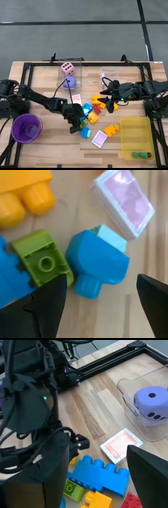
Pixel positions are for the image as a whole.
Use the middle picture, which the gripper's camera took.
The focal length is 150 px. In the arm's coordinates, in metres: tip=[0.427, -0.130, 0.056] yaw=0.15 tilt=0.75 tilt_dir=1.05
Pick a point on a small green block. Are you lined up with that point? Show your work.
Small green block: at (43, 261)
Where the gripper would land if lowered vertically: (78, 283)
Error right in the picture ~ -0.035 m
Error up in the picture ~ 0.018 m
Picture right, in the arm's axes = (cos(yaw), sin(yaw)) = (cos(0.15), sin(0.15)) = (0.989, 0.149)
Picture up, in the arm's axes = (-sin(yaw), cos(yaw)) = (-0.149, 0.989)
Move = error right * picture right + error up * picture up = -0.035 * (0.989, 0.149) + 0.018 * (-0.149, 0.989) = (-0.037, 0.013) m
Goal = tip + move = (0.427, -0.130) + (-0.037, 0.013) = (0.390, -0.117) m
Length of the move = sqrt((-0.037)**2 + 0.013**2) = 0.039 m
Lined up (within 0.02 m)? 0.039 >= 0.02, so no
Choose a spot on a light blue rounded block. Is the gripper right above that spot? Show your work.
Light blue rounded block: at (112, 238)
Where the gripper would land if lowered vertically: (78, 283)
Error right in the picture ~ 0.032 m
Error up in the picture ~ 0.048 m
Picture right, in the arm's axes = (cos(yaw), sin(yaw)) = (cos(0.15), sin(0.15)) = (0.989, 0.149)
Picture up, in the arm's axes = (-sin(yaw), cos(yaw)) = (-0.149, 0.989)
Move = error right * picture right + error up * picture up = 0.032 * (0.989, 0.149) + 0.048 * (-0.149, 0.989) = (0.024, 0.052) m
Goal = tip + move = (0.427, -0.130) + (0.024, 0.052) = (0.451, -0.078) m
Length of the move = sqrt(0.024**2 + 0.052**2) = 0.057 m
Lined up (within 0.02 m)? 0.057 >= 0.02, so no
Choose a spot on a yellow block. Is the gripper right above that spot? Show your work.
Yellow block: at (10, 191)
Where the gripper would land if lowered vertically: (78, 283)
Error right in the picture ~ -0.067 m
Error up in the picture ~ 0.068 m
Picture right, in the arm's axes = (cos(yaw), sin(yaw)) = (cos(0.15), sin(0.15)) = (0.989, 0.149)
Picture up, in the arm's axes = (-sin(yaw), cos(yaw)) = (-0.149, 0.989)
Move = error right * picture right + error up * picture up = -0.067 * (0.989, 0.149) + 0.068 * (-0.149, 0.989) = (-0.076, 0.057) m
Goal = tip + move = (0.427, -0.130) + (-0.076, 0.057) = (0.351, -0.073) m
Length of the move = sqrt((-0.076)**2 + 0.057**2) = 0.095 m
Lined up (within 0.02 m)? 0.095 >= 0.02, so no
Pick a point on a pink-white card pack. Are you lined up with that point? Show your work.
Pink-white card pack: at (123, 200)
Where the gripper would land if lowered vertically: (78, 283)
Error right in the picture ~ 0.062 m
Error up in the picture ~ 0.107 m
Picture right, in the arm's axes = (cos(yaw), sin(yaw)) = (cos(0.15), sin(0.15)) = (0.989, 0.149)
Picture up, in the arm's axes = (-sin(yaw), cos(yaw)) = (-0.149, 0.989)
Move = error right * picture right + error up * picture up = 0.062 * (0.989, 0.149) + 0.107 * (-0.149, 0.989) = (0.045, 0.115) m
Goal = tip + move = (0.427, -0.130) + (0.045, 0.115) = (0.472, -0.015) m
Length of the move = sqrt(0.045**2 + 0.115**2) = 0.123 m
Lined up (within 0.02 m)? 0.123 >= 0.02, so no
